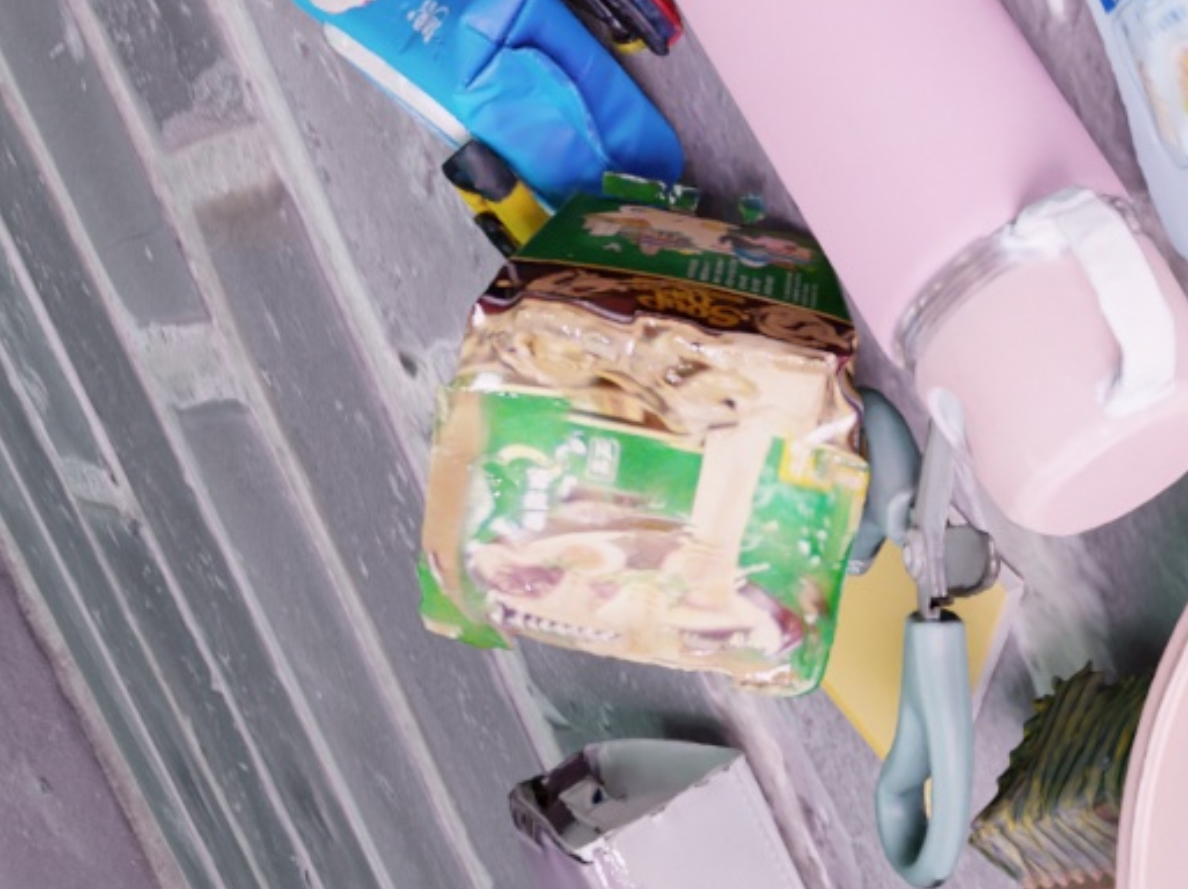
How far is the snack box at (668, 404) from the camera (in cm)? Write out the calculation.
Opposite edges: (642, 178), (642, 663)
True size ≈ 14.1 cm
Size in pixels = 663 - 178 = 485 px
Focal length ≈ 2120 px
Distance from the camera = focal length * true size / size in pixels = 2120 * 14.1 / 485 = 61.6 cm
